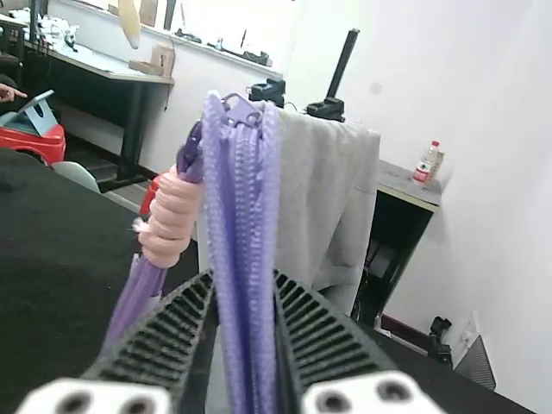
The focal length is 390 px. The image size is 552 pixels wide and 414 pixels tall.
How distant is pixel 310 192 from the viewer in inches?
25.87

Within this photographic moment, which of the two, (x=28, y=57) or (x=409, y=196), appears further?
(x=28, y=57)

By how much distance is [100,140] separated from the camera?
96.80 inches

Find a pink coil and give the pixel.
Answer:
(165,226)

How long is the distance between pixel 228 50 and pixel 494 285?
64.98 inches

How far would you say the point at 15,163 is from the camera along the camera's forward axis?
2.306ft

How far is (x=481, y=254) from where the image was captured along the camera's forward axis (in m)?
1.352

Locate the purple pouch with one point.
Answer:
(242,224)

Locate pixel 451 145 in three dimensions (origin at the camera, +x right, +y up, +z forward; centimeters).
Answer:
(73.4, 23.3, 159.0)

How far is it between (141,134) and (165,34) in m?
0.586

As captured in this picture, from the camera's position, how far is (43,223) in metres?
0.556

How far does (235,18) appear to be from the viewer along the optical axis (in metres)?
2.086

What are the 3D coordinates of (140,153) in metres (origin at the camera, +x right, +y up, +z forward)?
(-0.808, 0.301, 2.408)

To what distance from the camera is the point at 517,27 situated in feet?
4.575

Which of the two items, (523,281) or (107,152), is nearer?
(523,281)

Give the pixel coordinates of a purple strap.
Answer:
(136, 304)

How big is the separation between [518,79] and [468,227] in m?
0.540

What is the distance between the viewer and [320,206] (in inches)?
26.88

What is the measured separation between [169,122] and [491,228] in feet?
5.748

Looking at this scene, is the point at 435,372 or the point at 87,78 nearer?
the point at 435,372
